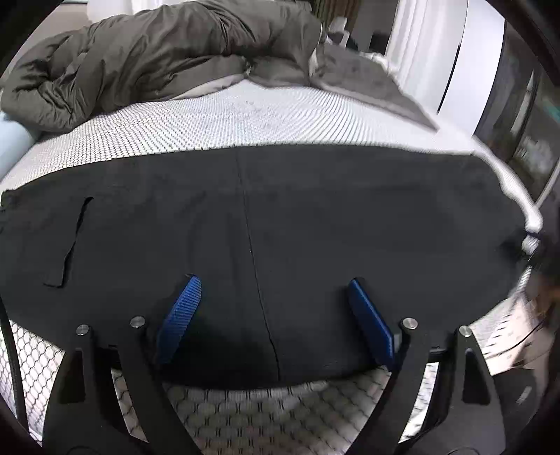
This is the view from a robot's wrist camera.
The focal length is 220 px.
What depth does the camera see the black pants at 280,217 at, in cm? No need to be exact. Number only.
18
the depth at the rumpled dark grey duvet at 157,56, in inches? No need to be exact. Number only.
14
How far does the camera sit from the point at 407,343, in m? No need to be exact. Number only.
0.06
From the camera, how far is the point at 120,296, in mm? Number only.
116
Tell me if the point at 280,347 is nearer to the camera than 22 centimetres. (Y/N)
Y
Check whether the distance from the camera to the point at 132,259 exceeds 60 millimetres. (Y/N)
Y
